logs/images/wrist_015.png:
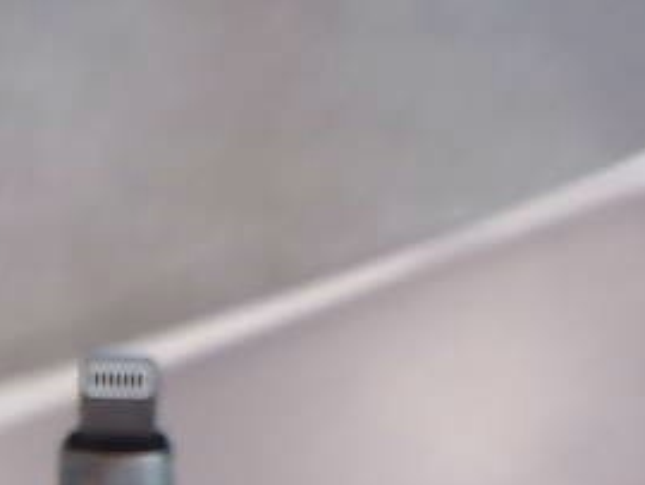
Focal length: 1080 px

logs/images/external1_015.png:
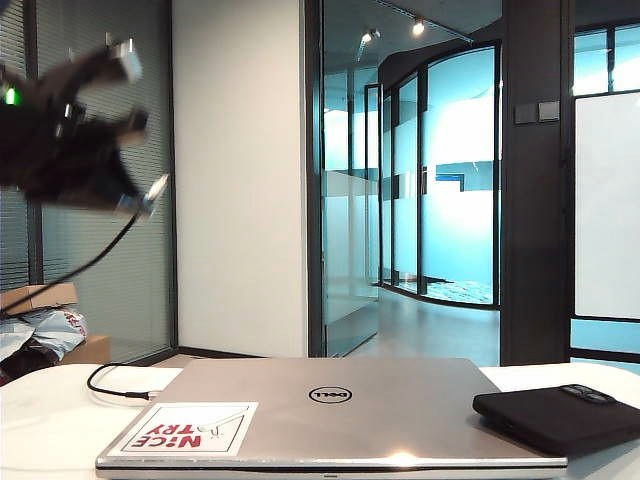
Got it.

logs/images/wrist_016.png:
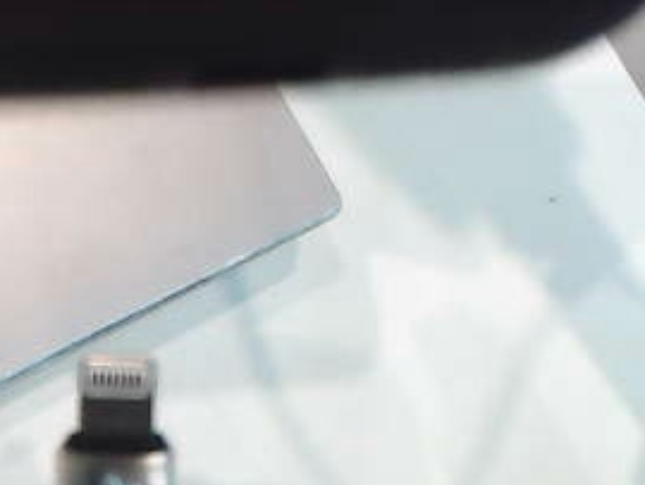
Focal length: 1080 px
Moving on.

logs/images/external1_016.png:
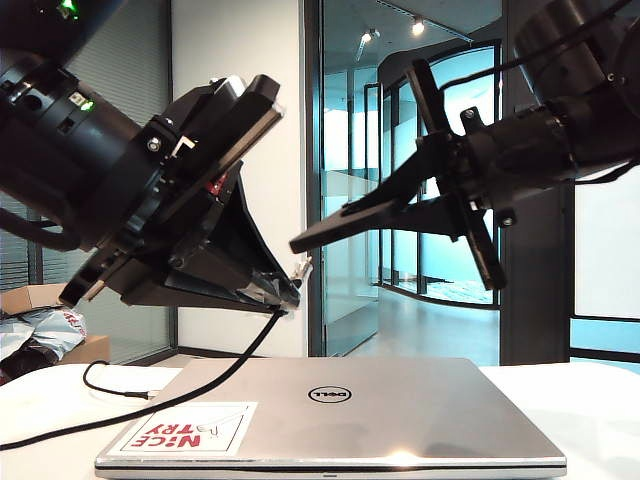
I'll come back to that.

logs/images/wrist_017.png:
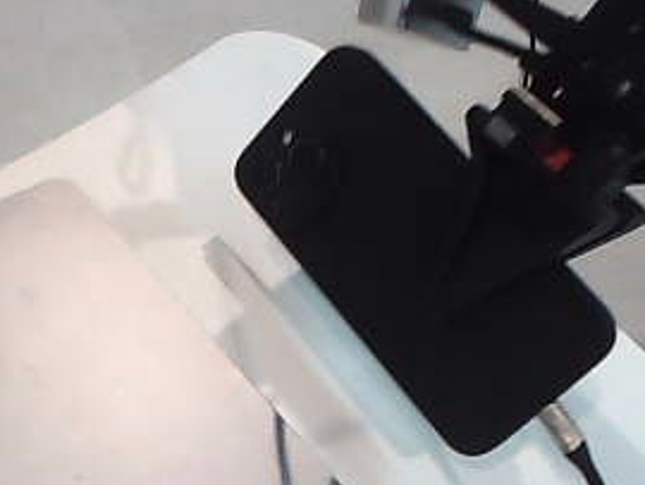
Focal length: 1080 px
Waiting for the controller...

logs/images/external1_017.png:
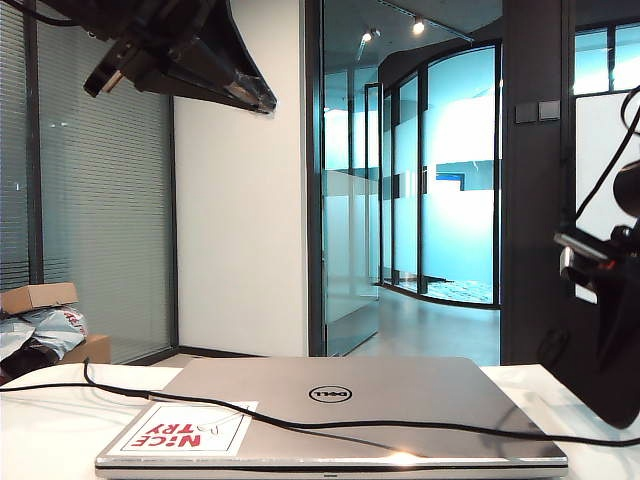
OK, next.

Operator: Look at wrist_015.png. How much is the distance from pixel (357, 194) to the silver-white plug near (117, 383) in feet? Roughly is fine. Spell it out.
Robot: Four feet
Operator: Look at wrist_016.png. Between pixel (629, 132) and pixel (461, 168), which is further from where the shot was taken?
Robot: Pixel (629, 132)
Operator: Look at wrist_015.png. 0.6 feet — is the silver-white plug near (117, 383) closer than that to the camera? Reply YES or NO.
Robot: YES
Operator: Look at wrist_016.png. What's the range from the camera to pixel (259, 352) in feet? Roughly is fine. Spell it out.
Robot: One foot
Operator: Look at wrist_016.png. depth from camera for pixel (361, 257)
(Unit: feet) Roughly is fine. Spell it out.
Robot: One foot
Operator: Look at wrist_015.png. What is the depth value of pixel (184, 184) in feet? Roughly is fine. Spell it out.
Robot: Four feet
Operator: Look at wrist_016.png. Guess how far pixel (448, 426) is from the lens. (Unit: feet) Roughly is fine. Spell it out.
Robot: One foot
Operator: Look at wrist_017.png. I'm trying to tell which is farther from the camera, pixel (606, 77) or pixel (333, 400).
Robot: Pixel (333, 400)
